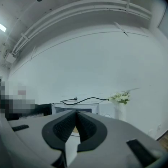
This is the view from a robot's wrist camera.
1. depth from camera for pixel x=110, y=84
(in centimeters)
Roughly 67.7cm.
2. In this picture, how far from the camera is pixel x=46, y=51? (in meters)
Roughly 1.096m.
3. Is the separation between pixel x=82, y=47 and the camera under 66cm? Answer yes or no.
No.
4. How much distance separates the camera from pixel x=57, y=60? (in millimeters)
Roughly 932mm.
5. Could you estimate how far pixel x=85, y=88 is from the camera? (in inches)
Roughly 28.5in.
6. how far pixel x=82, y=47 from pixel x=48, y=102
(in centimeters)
Roughly 117.2cm.
